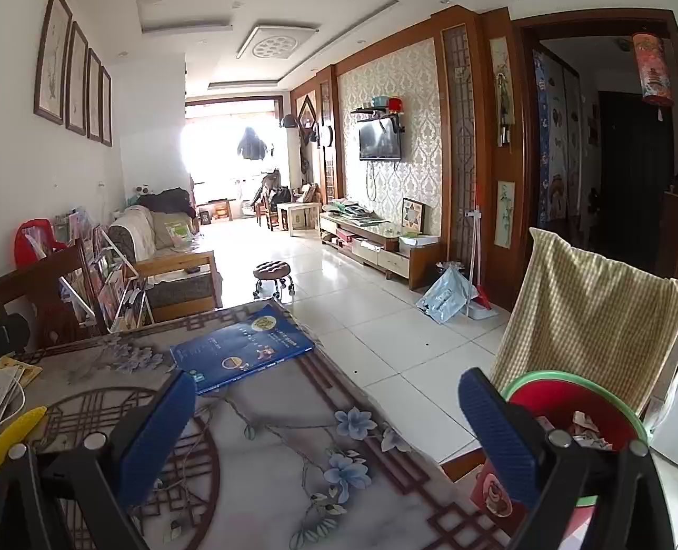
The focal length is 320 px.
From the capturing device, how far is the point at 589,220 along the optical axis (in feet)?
8.683

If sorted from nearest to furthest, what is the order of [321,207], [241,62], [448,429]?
[448,429] → [241,62] → [321,207]

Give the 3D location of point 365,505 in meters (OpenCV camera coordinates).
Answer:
(0.032, 0.260, 0.299)

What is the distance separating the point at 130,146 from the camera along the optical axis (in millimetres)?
2826

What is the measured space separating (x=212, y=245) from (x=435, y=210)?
3.157 m

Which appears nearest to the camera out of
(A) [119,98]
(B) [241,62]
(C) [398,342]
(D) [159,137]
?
(C) [398,342]

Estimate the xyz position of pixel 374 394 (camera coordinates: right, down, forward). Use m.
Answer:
(0.180, 0.595, 1.533)

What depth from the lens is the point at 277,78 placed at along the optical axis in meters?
4.272

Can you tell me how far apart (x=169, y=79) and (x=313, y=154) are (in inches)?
98.09

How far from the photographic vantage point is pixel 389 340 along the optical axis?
6.581 ft

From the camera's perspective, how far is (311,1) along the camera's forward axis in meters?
2.005

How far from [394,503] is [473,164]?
2.409m

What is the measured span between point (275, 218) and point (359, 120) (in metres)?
2.267

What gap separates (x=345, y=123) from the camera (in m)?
3.817

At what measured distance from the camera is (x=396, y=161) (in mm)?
3115

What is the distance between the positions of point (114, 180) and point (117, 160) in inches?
13.21

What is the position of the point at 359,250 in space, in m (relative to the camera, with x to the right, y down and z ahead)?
(0.210, -0.259, 3.352)

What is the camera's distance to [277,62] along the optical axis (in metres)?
3.497

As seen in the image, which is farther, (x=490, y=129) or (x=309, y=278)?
(x=309, y=278)

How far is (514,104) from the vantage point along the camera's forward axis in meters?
1.778

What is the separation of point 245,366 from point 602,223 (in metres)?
3.880

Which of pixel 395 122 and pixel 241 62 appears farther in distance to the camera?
pixel 241 62

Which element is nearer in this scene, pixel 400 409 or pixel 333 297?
pixel 400 409
